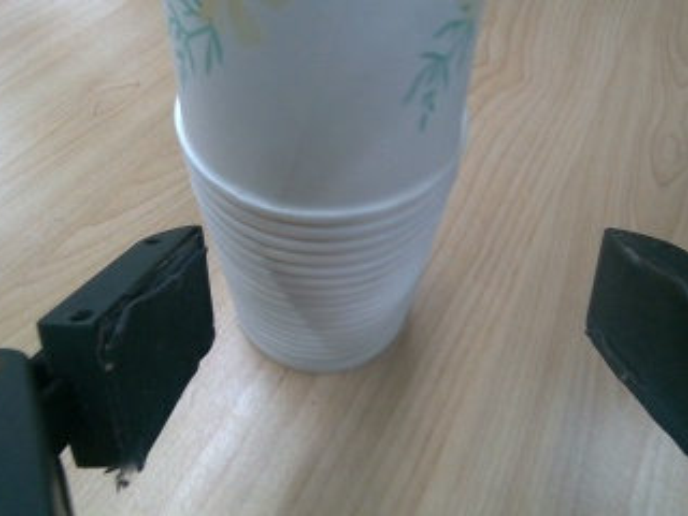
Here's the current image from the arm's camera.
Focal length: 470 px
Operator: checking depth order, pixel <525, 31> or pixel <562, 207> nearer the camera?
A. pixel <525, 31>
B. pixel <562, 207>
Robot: B
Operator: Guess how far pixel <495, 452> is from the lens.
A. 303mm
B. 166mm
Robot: B
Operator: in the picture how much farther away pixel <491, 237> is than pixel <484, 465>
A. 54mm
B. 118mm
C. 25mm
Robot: A
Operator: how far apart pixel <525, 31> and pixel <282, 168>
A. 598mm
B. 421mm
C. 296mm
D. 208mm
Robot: C
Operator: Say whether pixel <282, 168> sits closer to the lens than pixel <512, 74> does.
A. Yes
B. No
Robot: A
